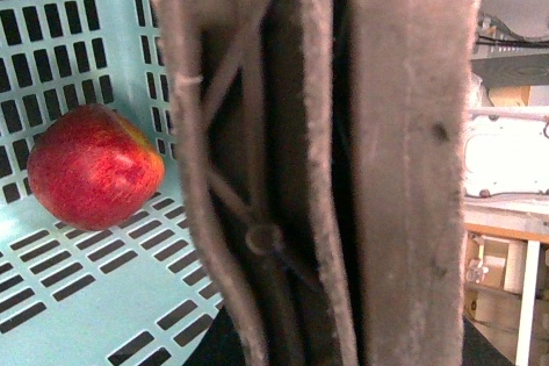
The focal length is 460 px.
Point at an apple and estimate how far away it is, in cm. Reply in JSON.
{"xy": [94, 167], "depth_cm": 26.0}
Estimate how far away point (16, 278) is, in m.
0.27
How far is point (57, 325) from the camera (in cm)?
23.8
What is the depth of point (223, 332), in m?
0.07
